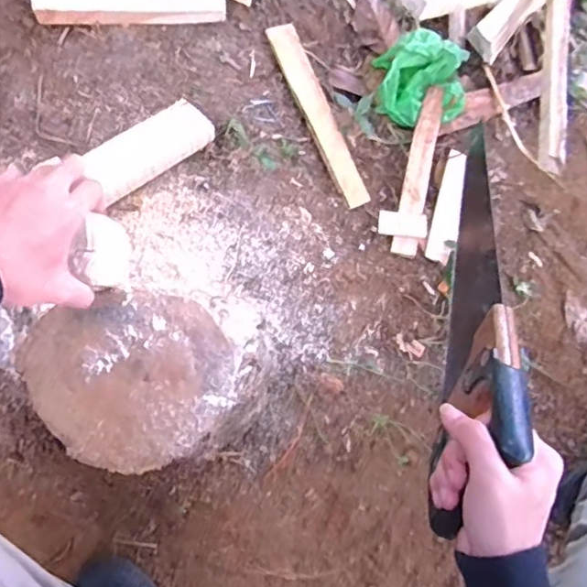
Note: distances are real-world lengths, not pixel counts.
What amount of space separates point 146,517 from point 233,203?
1.317 ft

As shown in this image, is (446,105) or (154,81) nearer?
(154,81)

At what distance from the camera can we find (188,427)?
53.3 cm

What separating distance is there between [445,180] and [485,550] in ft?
2.338

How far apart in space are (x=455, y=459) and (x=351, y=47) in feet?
2.577

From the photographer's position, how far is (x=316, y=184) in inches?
33.54

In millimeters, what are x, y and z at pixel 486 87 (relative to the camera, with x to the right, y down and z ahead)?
(346, -368, 1033)

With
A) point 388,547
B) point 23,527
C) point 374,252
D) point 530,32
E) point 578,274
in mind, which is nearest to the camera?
point 23,527

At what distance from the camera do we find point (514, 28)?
104.1 cm

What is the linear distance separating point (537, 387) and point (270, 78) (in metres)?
0.617

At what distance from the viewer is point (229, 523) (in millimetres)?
690

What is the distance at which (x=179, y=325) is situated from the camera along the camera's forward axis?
1.796ft

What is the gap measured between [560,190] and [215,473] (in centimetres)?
78.1

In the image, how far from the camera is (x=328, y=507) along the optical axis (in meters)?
0.739

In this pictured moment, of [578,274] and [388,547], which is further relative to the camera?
[578,274]

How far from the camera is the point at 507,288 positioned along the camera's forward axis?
3.003 ft

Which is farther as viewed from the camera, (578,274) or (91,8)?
(578,274)

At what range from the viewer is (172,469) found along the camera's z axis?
26.29 inches

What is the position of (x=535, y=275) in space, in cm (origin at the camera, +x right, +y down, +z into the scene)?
(39.3, -3.0, 93.4)

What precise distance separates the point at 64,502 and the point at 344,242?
49.9 centimetres

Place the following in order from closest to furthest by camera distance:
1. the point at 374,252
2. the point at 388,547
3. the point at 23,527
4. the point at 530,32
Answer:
the point at 23,527 < the point at 388,547 < the point at 374,252 < the point at 530,32

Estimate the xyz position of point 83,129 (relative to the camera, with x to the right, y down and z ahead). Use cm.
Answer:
(-27.2, -21.2, 75.1)

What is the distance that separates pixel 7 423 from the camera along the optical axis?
0.655m
